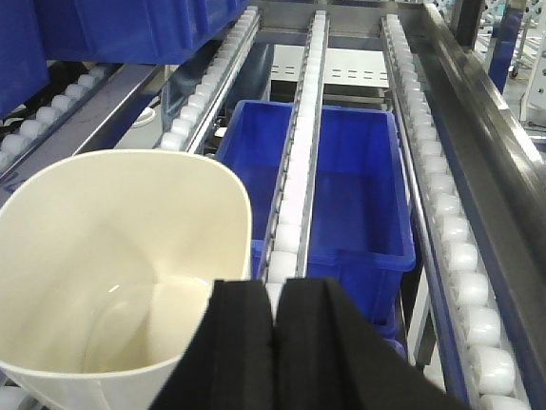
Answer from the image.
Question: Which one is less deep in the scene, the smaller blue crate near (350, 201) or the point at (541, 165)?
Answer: point at (541, 165)

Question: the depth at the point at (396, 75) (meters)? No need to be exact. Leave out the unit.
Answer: 0.72

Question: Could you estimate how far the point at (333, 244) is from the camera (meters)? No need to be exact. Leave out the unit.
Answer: 0.95

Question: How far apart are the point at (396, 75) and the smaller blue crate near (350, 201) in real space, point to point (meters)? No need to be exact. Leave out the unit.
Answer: 0.40

